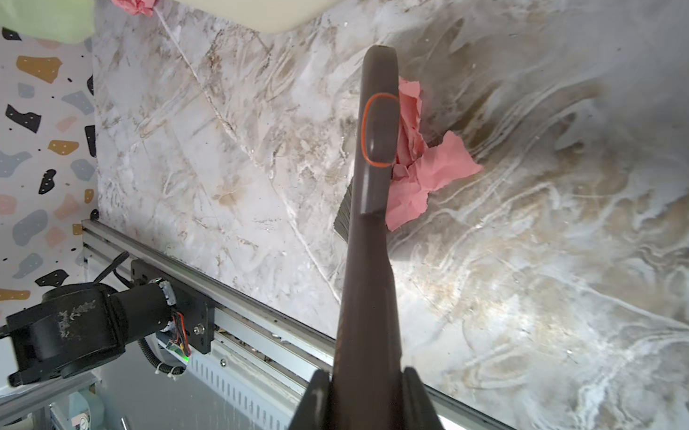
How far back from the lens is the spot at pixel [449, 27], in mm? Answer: About 213 millimetres
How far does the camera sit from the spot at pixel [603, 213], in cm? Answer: About 17.5 centimetres
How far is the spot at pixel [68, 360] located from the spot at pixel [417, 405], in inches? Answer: About 16.2 inches
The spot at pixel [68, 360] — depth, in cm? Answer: About 34.5 centimetres
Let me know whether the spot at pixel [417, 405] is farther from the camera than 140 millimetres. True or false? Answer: False
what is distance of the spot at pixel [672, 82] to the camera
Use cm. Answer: About 15.2 centimetres
